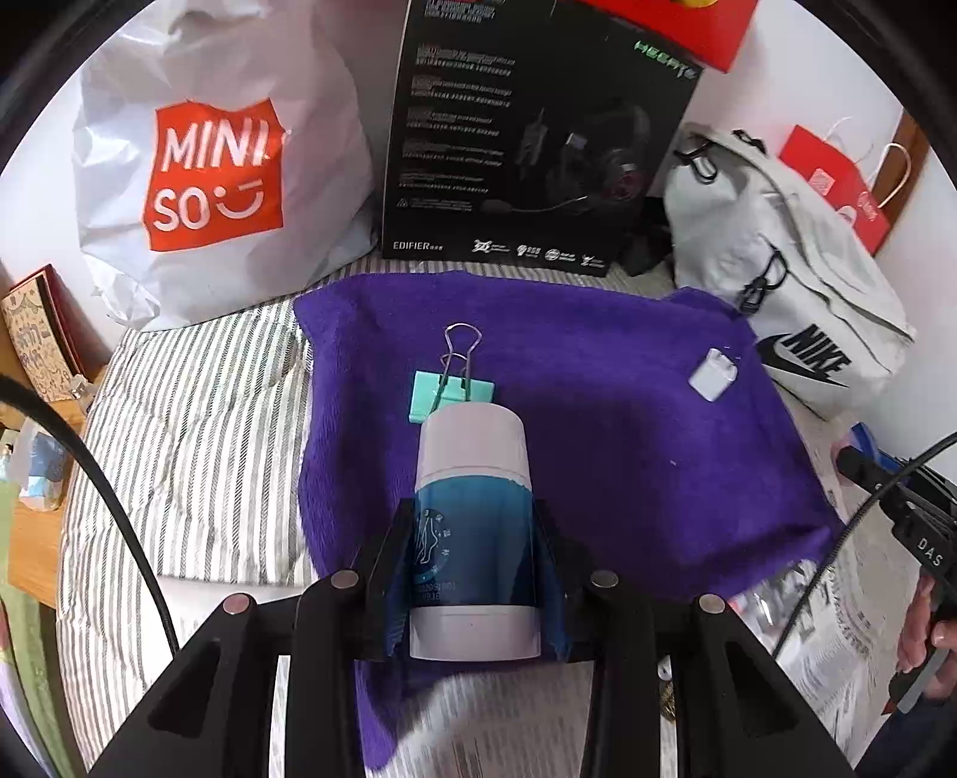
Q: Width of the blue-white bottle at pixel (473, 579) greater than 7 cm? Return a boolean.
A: false
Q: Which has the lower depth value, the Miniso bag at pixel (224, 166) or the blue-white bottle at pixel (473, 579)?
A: It's the blue-white bottle.
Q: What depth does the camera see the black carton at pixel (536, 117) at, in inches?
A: Somewhere near 7.2 in.
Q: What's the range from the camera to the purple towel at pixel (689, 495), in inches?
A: Estimated at 7.7 in.
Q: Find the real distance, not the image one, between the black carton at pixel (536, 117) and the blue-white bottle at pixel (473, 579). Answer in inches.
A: About 10.3 in.
